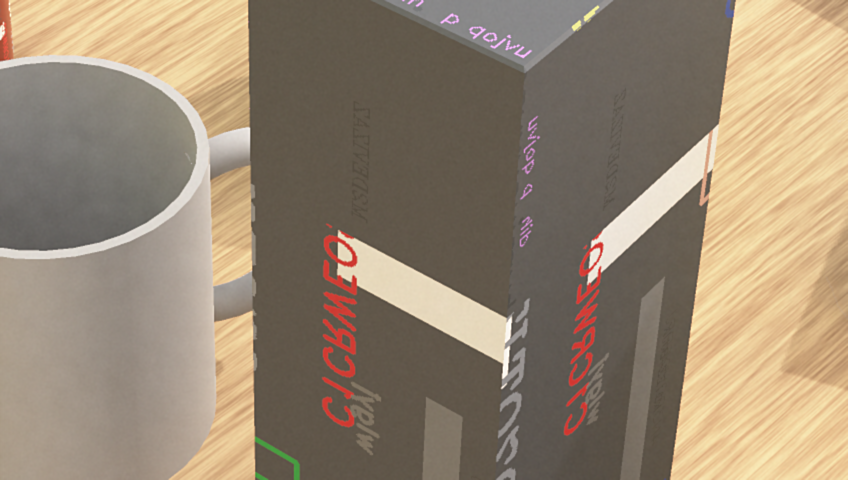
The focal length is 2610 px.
Of the mug at pixel column 117, row 302 and the spot at pixel column 387, row 29, the one sitting further away is the mug at pixel column 117, row 302.
The camera sees the spot at pixel column 411, row 50 at a depth of 49.3 centimeters.
The spot at pixel column 122, row 469 is at a depth of 68.0 centimeters.
From the spot at pixel column 163, row 216 to the mug at pixel column 117, row 302 it is 2.4 centimeters.
The distance from the camera to the spot at pixel column 600, row 45 is 49.9 centimeters.
